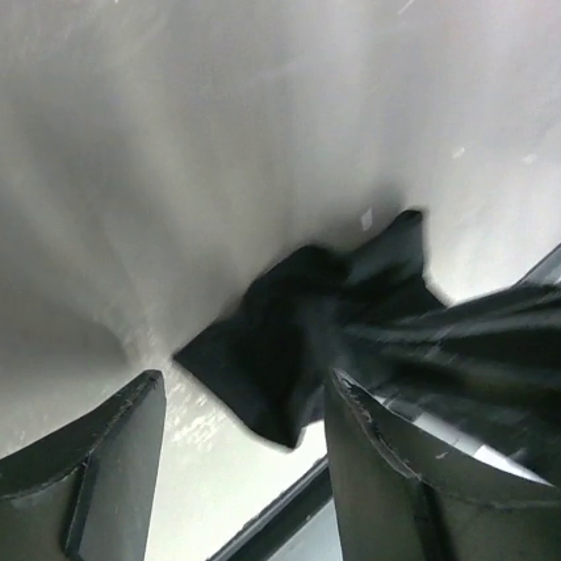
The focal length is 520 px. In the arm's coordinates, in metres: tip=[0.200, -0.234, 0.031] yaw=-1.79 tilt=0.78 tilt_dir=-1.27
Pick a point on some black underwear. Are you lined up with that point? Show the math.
Black underwear: pixel (272, 329)
Going straight down, the gripper lands at: (203, 354)
Error right in the picture ≈ 0.024 m
Error up in the picture ≈ 0.003 m
Picture right, in the arm's axes = (cos(yaw), sin(yaw)) = (cos(-1.79), sin(-1.79)) = (-0.217, -0.976)
Picture up, in the arm's axes = (-sin(yaw), cos(yaw)) = (0.976, -0.217)
Move = error right × picture right + error up × picture up = 0.024 × (-0.217, -0.976) + 0.003 × (0.976, -0.217) = (-0.002, -0.024) m
Goal = tip + move = (0.200, -0.234) + (-0.002, -0.024) = (0.198, -0.258) m
Distance to move = √((-0.002)² + (-0.024)²) = 0.024 m
Lined up (within 0.02 m)? 0.024 ≥ 0.02, so no
